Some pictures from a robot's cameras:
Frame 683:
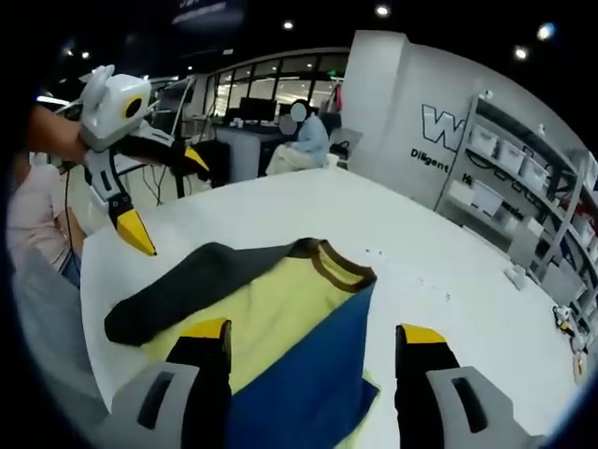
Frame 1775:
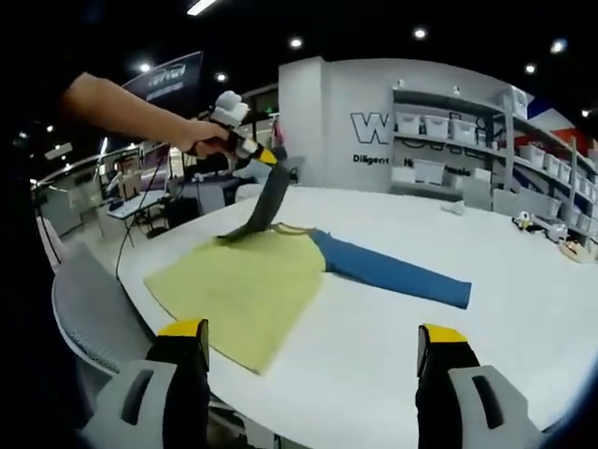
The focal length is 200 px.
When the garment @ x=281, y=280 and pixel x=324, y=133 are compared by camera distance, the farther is pixel x=324, y=133.
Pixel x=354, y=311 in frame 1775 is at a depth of 0.28 meters.
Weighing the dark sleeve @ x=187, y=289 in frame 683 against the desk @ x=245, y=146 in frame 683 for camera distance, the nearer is the dark sleeve.
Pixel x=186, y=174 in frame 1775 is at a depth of 2.51 meters.
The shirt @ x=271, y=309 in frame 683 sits 0.27 meters from the camera.
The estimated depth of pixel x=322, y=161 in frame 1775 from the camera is 2.62 meters.
